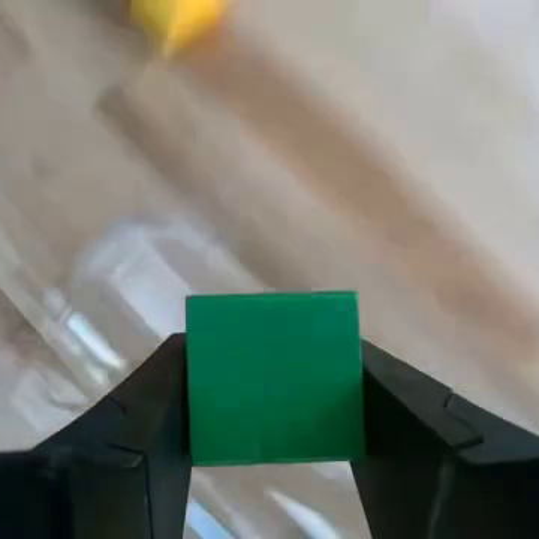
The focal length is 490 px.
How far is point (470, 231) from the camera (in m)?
0.24
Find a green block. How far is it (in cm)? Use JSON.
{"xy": [273, 345], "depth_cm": 8.3}
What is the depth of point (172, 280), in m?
0.23
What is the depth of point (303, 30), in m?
0.26
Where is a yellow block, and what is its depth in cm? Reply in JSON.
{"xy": [166, 29], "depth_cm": 23.9}
